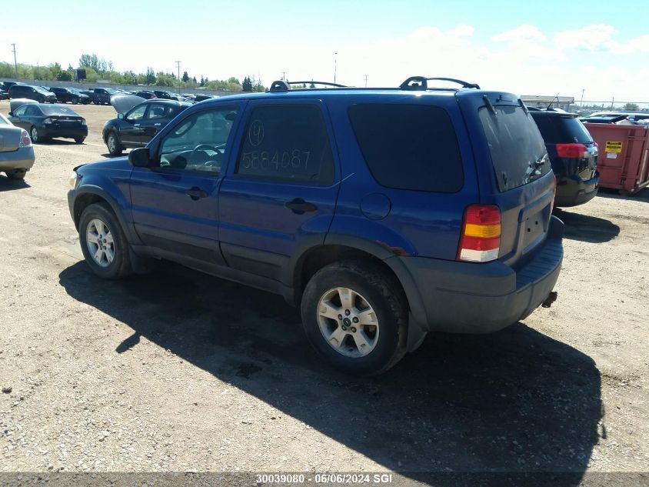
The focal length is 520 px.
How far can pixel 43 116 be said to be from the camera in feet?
58.5

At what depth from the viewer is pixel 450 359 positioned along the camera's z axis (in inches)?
154

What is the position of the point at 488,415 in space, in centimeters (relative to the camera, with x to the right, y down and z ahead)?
(102, 107, 321)

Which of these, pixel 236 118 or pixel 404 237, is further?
pixel 236 118

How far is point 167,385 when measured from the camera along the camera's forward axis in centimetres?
349

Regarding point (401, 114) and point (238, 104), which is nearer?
point (401, 114)

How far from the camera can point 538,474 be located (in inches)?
107

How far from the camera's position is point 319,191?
358cm

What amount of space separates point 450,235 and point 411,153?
0.58m

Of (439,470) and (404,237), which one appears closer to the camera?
(439,470)

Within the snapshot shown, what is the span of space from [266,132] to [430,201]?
150 cm

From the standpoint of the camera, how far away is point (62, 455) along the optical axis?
2798 millimetres

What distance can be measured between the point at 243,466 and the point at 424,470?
3.14 ft

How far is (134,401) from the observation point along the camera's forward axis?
10.8 feet

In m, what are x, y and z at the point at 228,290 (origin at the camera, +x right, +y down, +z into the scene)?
(-0.96, 0.47, 5.21)

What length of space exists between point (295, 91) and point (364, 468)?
2.73m

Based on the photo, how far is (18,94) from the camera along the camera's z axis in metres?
47.9

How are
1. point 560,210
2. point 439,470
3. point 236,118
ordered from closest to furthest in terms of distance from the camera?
point 439,470, point 236,118, point 560,210

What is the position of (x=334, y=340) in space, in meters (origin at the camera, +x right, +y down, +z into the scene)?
(0.07, 0.68, 3.66)

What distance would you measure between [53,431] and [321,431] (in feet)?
5.08

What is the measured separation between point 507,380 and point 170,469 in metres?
2.29

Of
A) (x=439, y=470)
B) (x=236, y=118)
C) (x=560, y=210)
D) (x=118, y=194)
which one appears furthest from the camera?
(x=560, y=210)

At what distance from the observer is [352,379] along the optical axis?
3.61 meters
